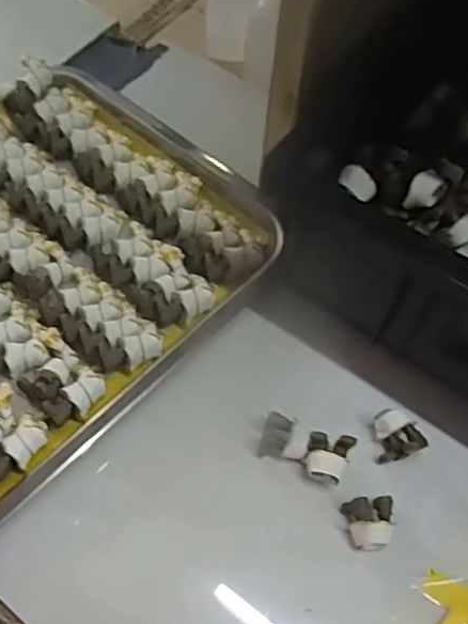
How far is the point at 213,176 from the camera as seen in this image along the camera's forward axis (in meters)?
0.477

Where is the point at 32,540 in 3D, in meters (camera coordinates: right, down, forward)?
(-0.116, 0.130, 0.324)

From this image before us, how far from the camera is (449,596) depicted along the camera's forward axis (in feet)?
1.042

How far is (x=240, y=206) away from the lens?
0.458m

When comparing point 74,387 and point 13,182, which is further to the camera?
point 13,182

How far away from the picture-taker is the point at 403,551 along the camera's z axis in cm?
33.1

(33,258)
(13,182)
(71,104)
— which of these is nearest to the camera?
(33,258)

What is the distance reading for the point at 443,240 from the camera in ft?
1.251

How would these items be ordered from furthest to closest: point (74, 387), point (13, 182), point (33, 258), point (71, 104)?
point (71, 104), point (13, 182), point (33, 258), point (74, 387)

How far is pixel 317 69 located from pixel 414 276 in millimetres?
122

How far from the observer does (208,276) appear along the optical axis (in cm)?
41.6

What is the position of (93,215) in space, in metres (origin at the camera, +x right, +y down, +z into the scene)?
(-0.095, -0.059, 0.431)

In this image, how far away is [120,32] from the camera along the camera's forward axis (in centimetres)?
58.4

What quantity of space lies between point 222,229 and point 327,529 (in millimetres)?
206

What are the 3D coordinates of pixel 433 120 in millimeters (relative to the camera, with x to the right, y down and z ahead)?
(116, -106, 438)

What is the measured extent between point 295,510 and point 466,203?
8.05 inches

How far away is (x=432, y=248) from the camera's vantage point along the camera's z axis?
38.7cm

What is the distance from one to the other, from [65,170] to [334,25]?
7.87 inches

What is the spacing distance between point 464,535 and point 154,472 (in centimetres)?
17.6

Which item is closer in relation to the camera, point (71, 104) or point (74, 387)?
point (74, 387)

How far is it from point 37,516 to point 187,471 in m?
0.092

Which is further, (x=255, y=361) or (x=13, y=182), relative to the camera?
(x=13, y=182)

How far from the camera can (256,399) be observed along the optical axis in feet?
1.227
